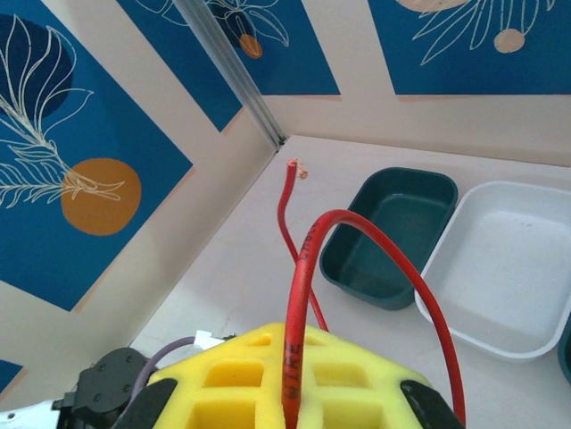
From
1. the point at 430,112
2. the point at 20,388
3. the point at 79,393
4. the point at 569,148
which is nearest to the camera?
the point at 79,393

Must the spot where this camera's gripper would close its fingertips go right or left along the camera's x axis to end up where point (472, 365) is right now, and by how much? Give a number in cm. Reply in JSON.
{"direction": "right", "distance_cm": 24.3}

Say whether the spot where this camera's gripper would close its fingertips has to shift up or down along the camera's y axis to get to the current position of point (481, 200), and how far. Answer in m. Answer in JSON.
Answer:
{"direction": "up", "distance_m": 0.055}

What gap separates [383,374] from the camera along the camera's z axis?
0.066 meters

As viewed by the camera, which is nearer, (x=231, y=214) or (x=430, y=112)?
(x=430, y=112)

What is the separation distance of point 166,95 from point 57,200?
307 millimetres

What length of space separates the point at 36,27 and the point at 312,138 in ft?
1.959

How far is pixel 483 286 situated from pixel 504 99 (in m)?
0.287

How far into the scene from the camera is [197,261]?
0.823m

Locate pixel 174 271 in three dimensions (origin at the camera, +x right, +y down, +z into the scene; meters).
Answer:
(-0.272, 0.141, 0.871)

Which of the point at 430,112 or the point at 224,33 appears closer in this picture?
the point at 430,112

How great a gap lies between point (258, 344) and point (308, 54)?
707 millimetres

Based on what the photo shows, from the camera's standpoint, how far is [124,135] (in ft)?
2.347

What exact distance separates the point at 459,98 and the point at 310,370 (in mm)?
626

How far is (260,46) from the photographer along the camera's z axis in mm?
752

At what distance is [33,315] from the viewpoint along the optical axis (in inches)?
26.24

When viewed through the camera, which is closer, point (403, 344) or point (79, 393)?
point (79, 393)

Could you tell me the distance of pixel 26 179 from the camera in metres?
0.612

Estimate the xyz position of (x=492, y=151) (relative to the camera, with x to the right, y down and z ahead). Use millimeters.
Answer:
(375, -113, 626)

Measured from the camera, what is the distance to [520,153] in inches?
23.38

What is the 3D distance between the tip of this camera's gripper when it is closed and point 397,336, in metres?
0.476

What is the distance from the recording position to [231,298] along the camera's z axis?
2.319ft

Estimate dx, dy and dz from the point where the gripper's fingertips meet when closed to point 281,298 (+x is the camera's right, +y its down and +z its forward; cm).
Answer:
(-0.6, 12.3, 55.7)

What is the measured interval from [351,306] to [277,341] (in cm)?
52.8

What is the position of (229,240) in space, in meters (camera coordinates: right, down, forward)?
(-0.125, 0.061, 0.815)

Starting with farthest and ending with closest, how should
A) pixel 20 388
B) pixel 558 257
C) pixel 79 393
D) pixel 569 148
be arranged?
pixel 20 388
pixel 569 148
pixel 558 257
pixel 79 393

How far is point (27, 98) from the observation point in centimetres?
58.9
